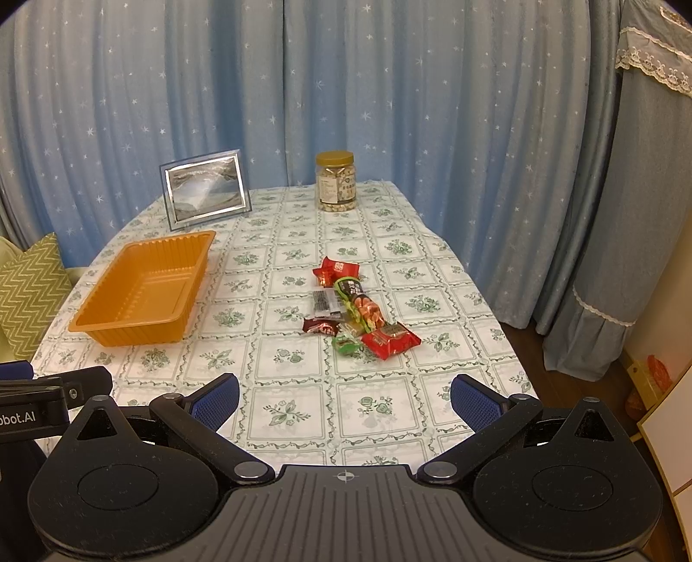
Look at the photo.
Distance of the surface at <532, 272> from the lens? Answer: 129.1 cm
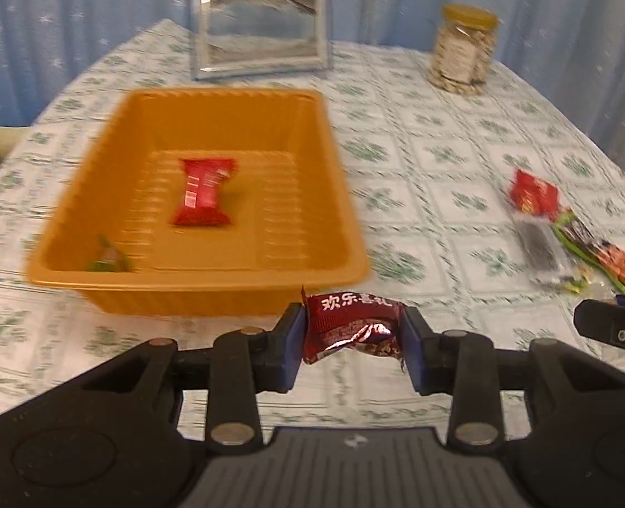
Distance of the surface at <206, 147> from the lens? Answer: 42.3 cm
